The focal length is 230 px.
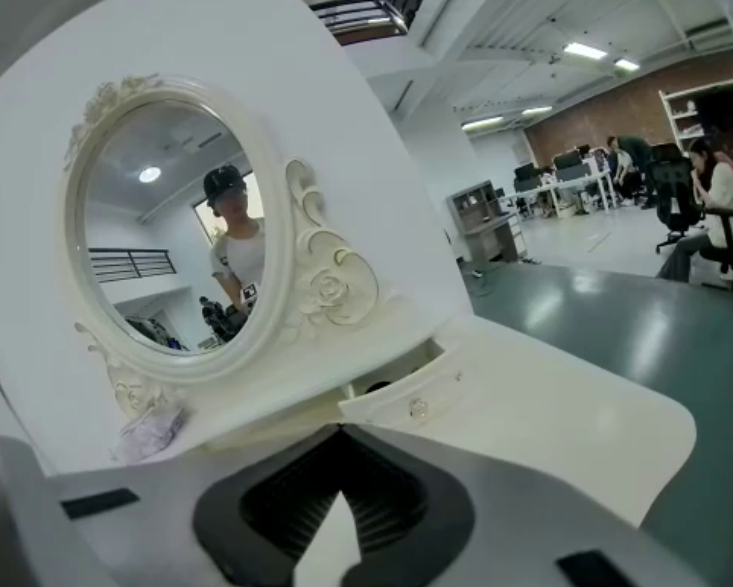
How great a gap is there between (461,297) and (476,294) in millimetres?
2330

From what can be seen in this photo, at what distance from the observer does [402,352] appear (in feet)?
0.981

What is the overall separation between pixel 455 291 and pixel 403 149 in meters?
0.319

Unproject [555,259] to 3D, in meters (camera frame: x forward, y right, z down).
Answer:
(2.632, 2.518, -0.485)

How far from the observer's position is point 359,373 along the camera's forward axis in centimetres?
29.5

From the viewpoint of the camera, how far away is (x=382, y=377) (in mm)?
324

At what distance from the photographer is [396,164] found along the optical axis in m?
0.437

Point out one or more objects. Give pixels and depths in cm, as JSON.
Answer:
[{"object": "pouch", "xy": [148, 432], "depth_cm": 25.8}]

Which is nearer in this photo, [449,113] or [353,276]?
[353,276]

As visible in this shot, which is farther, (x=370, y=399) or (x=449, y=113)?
(x=449, y=113)

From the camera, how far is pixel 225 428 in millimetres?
284

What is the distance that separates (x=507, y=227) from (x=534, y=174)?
2.319 metres

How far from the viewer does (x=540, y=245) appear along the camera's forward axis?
10.662 ft

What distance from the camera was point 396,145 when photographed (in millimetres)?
436

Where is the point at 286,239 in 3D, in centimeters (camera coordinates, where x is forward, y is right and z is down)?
(36.5, -13.2, -9.1)

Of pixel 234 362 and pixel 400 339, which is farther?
pixel 234 362

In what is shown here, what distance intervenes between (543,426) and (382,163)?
0.483 meters

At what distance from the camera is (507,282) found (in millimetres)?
2525
